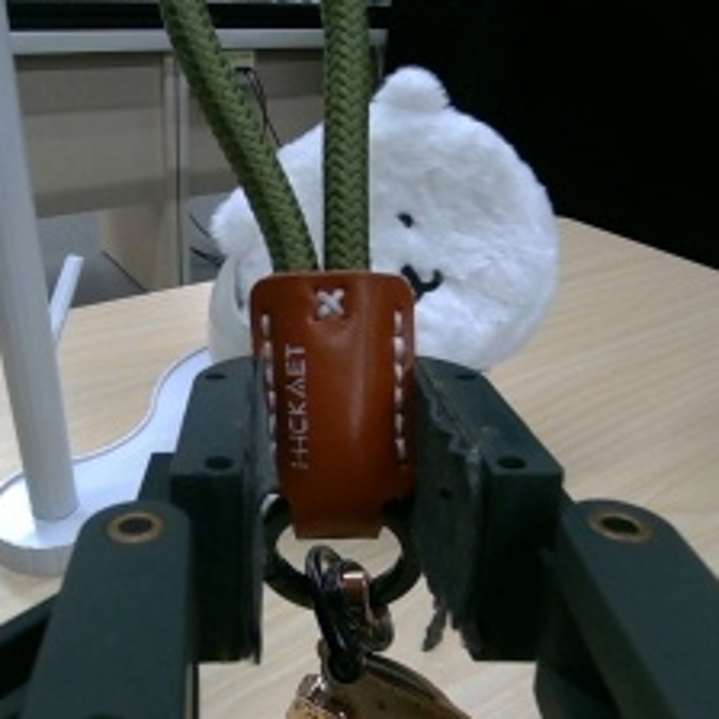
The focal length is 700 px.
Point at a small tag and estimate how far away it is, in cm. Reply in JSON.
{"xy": [332, 341], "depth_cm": 9.7}
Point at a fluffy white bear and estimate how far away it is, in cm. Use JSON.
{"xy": [460, 210], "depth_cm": 30.2}
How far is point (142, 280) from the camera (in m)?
1.90
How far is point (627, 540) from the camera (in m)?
0.07
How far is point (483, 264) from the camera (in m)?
0.30
